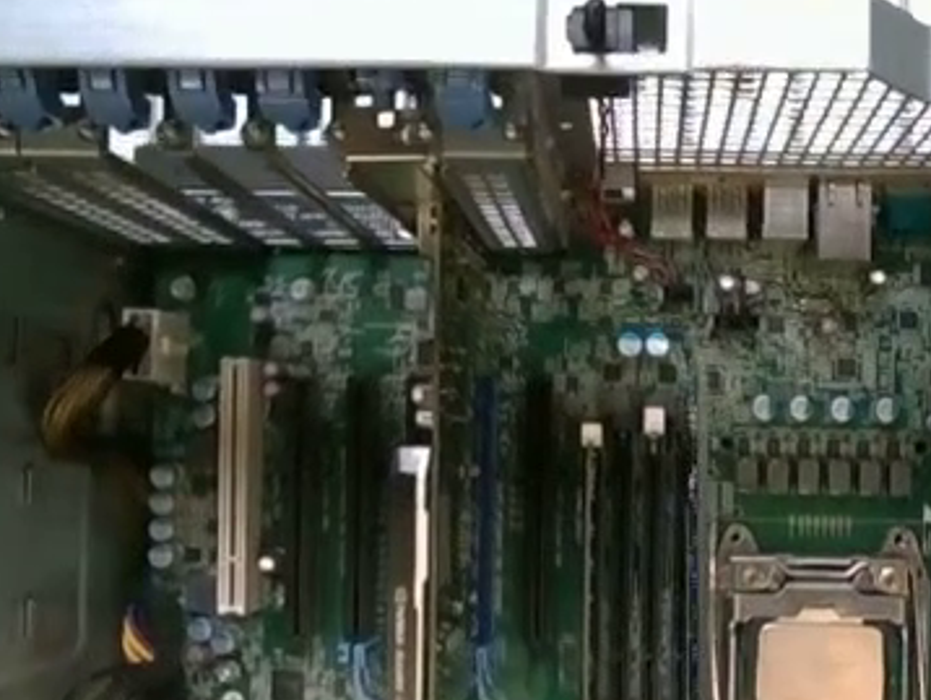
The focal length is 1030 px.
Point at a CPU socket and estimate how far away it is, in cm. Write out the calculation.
Position in the image: (820, 657)
Edges: (713, 672), (926, 677)
Span in the image = √((926 - 713)² + (677 - 672)²) = 213 px
True span ≈ 7.2 cm
Distance from the camera = focal length · true span / span in the image = 1030 · 7.2 / 213 = 34.8 cm
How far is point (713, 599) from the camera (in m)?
0.349
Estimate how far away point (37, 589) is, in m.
0.303
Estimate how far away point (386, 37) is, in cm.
20.1
